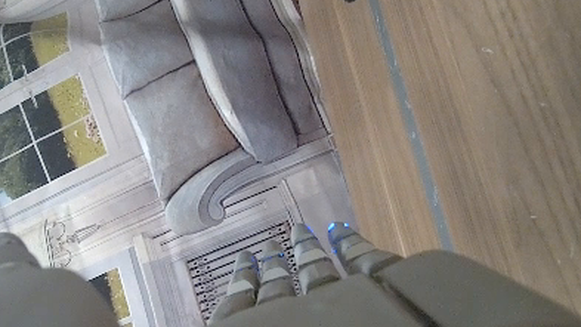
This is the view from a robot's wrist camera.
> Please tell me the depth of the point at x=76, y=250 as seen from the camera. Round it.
about 51cm
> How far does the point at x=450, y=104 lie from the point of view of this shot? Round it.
about 25cm
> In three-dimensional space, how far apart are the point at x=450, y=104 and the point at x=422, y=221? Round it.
about 11cm
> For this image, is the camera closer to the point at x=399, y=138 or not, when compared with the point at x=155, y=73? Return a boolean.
true
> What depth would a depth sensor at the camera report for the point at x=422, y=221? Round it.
about 32cm
